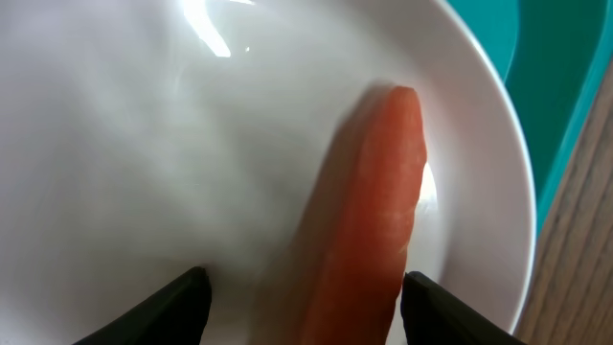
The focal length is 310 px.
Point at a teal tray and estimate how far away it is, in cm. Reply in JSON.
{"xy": [546, 37], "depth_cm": 8.2}
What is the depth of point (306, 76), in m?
0.083
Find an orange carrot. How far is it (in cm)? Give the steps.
Location: (351, 305)
Edges: (341, 211), (410, 233)
Span in the image = √((410 - 341)² + (233 - 211)²) = 72 px
Actual span ≈ 1.9 cm
Distance = focal length · actual span / span in the image = 310 · 1.9 / 72 = 8.2 cm
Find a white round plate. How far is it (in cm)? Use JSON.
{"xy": [177, 100], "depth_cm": 8.2}
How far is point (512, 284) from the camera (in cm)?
8.7
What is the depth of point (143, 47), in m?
0.077
